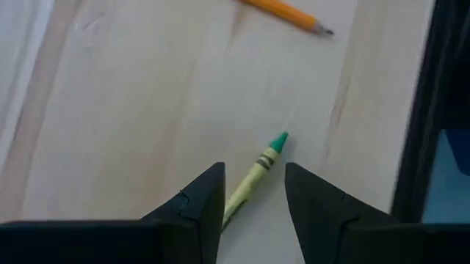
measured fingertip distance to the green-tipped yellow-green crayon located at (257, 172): 3.0 cm
